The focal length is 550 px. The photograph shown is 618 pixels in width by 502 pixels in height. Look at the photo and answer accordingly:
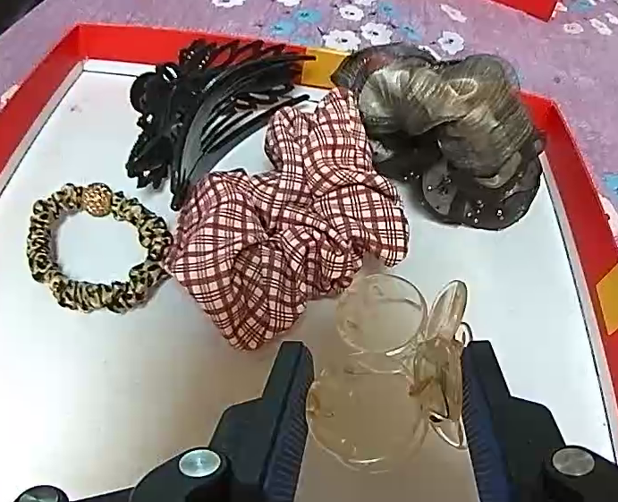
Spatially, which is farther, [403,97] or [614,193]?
[614,193]

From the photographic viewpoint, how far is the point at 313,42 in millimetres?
320

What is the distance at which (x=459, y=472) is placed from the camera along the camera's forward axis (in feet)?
0.534

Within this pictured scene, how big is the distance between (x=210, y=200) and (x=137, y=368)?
6.1cm

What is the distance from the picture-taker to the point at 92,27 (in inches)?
10.09

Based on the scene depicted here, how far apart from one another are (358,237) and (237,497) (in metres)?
0.108

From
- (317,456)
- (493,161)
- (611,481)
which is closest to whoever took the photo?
(611,481)

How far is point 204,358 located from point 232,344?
13mm

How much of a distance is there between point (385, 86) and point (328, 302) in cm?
8.2

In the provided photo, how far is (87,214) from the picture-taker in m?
0.207

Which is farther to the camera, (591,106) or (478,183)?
(591,106)

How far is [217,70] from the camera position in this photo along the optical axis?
0.216m

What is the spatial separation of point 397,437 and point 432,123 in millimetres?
114

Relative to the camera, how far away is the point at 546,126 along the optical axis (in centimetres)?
26.7

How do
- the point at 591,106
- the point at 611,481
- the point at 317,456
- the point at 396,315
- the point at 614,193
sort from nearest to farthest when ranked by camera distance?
1. the point at 611,481
2. the point at 396,315
3. the point at 317,456
4. the point at 614,193
5. the point at 591,106

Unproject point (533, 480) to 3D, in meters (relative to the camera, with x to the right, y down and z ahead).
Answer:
(0.033, 0.036, 0.073)

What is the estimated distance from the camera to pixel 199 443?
6.32 inches

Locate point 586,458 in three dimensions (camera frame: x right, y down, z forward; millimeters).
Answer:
(41, 33, 73)

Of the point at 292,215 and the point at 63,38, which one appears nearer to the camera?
the point at 292,215

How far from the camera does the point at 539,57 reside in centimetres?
35.4

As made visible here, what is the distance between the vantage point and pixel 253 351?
0.596ft

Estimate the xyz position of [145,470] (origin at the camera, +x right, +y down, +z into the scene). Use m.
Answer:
(-0.051, 0.066, 0.153)

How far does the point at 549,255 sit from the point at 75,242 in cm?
19.8
